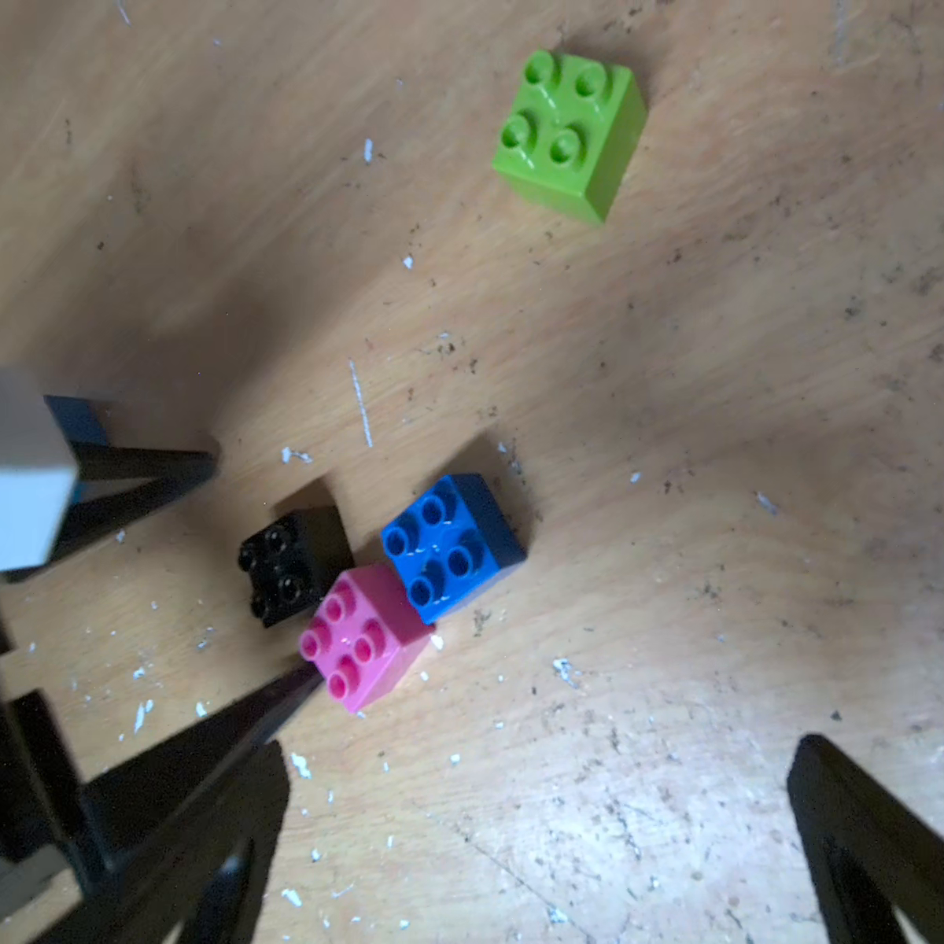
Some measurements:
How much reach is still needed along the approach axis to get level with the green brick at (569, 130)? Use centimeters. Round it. About 10 centimeters, forward only.
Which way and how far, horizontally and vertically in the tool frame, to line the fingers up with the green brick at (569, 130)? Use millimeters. You'd move 11 millimeters to the right and 100 millimeters up.
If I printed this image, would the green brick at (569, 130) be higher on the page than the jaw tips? Yes.
